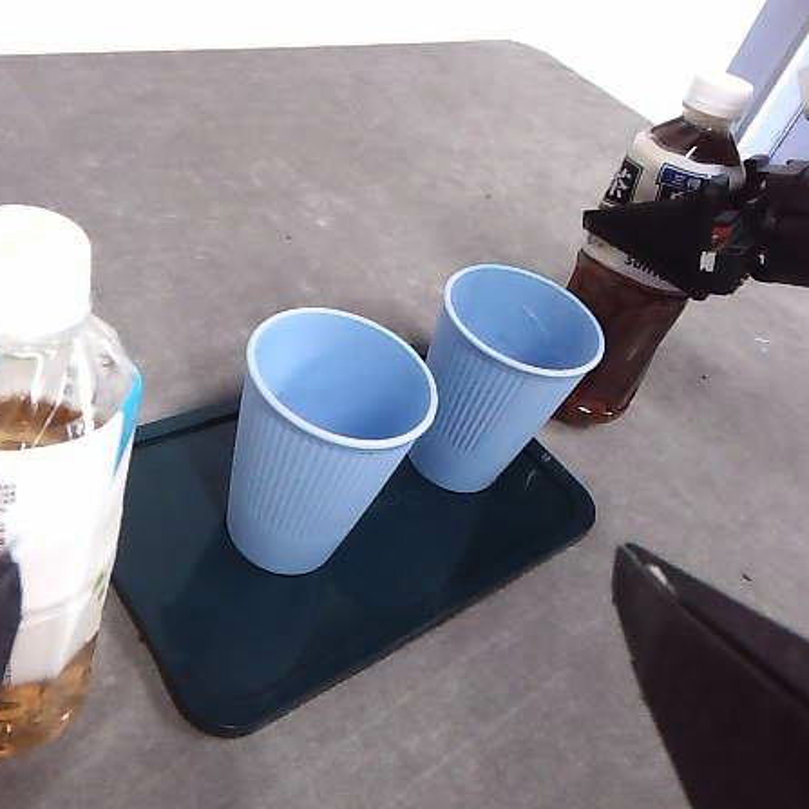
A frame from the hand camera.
- L/R of the dark bottle at (x=674, y=158) w.r.t. gripper: right
- forward end effector travel left to the dark bottle at (x=674, y=158): 13.4in
- range to the white cap at (x=22, y=257): 7.3in
- fingertips to the blue cup at (x=339, y=400) along approach axis: 10.3in
- fingers-to-white cap at (x=22, y=257) vertical offset, gripper frame: 1.2in up
- the white cap at (x=22, y=257) lateral position vs fingertips: 2.7in left
